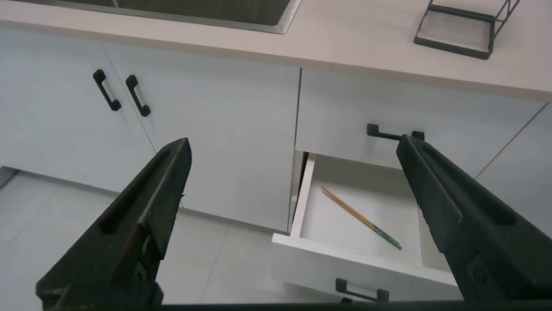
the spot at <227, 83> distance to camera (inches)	18.9
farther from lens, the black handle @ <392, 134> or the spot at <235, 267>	spot at <235, 267>
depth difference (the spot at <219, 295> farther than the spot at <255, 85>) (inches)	15.6
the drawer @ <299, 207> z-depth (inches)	20.7
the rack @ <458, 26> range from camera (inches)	18.3
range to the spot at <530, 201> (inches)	20.6
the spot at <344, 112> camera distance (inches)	18.4
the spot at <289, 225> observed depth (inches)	32.7
